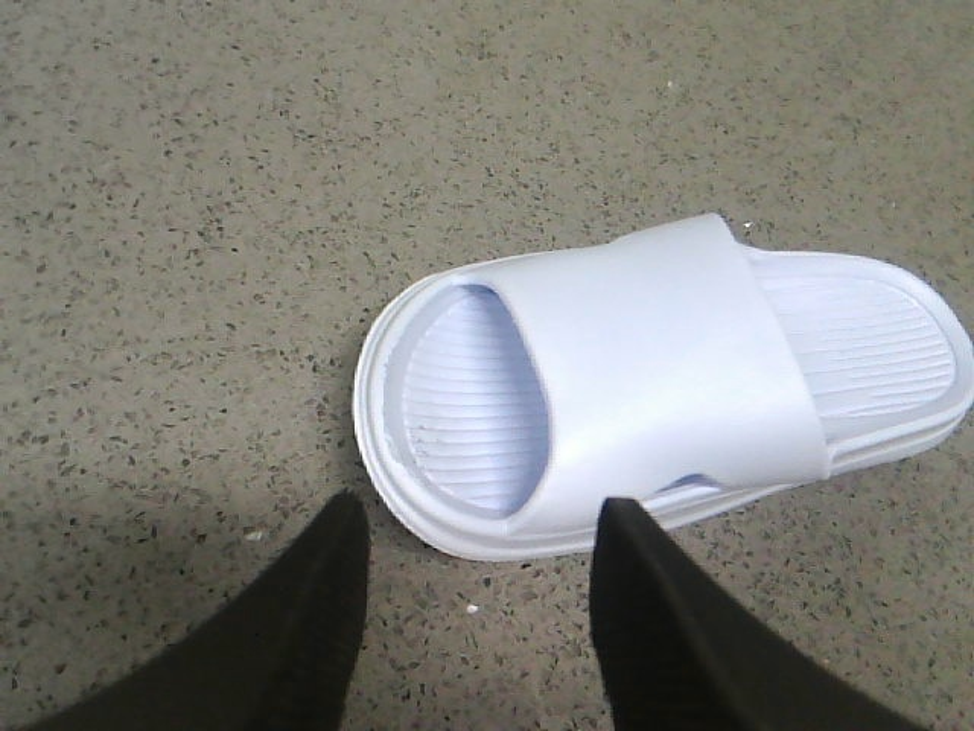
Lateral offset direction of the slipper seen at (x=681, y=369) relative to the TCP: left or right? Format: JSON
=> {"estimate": "right"}
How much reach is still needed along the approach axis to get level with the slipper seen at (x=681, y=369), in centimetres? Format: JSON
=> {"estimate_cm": 10.0}
